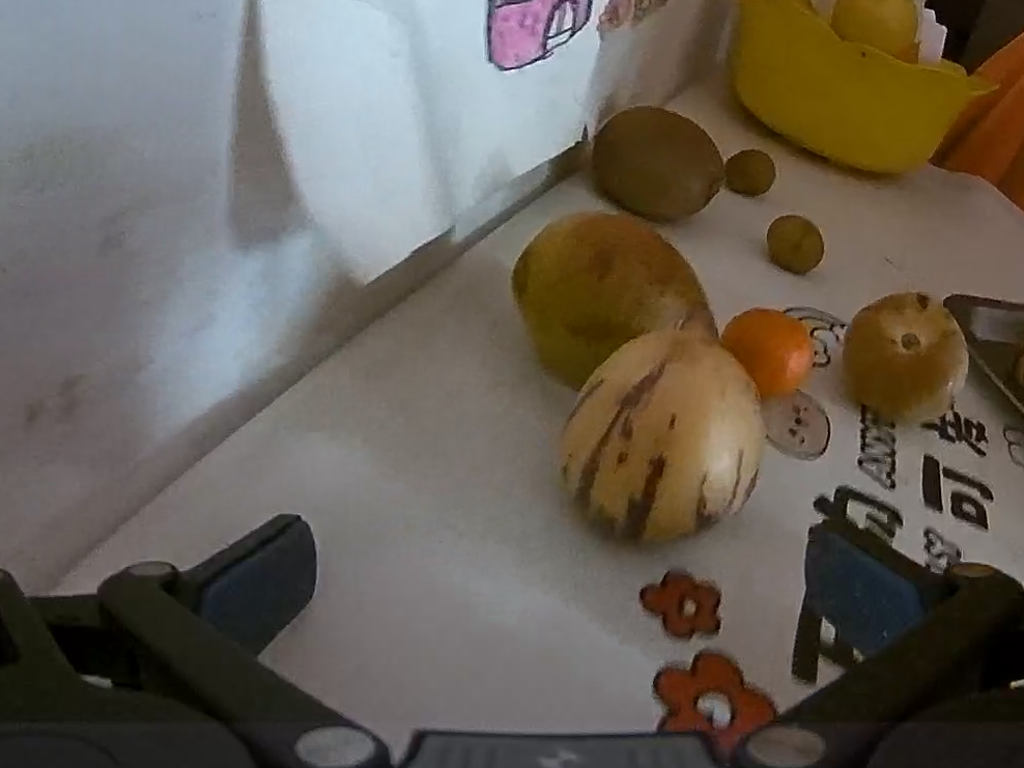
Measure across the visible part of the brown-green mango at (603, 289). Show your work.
Real span ≈ 5.1 cm
Endpoints: (523, 320), (685, 258)
Apparent span = √((685 − 523)² + (320 − 258)²) = 173 px
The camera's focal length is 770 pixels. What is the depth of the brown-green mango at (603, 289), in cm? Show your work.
Distance = focal length × real span / apparent span = 770 × 5.1 / 173 = 22.7 cm
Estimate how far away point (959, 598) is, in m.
0.088
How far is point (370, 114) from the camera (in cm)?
16.7
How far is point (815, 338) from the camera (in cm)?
31.3
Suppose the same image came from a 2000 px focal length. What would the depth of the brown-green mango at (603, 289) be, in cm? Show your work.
Distance = focal length × real span / apparent span = 2000 × 5.1 / 173 = 59.0 cm
